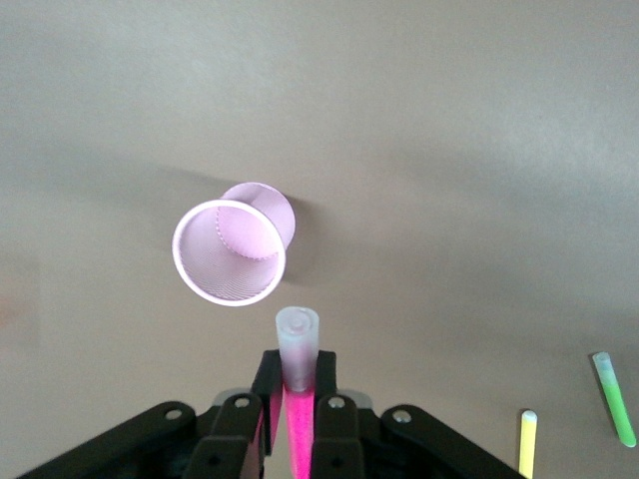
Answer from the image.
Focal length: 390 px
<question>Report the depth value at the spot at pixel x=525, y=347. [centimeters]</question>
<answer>I'd estimate 42.6 centimeters.</answer>
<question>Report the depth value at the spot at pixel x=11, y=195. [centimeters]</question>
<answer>I'd estimate 40.3 centimeters.</answer>
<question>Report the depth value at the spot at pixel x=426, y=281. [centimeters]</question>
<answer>I'd estimate 40.7 centimeters.</answer>
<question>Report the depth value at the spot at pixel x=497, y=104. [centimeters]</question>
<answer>I'd estimate 34.5 centimeters.</answer>
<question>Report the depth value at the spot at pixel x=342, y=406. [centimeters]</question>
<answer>I'd estimate 11.7 centimeters.</answer>
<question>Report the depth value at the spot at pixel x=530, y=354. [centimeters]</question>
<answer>I'd estimate 42.8 centimeters.</answer>
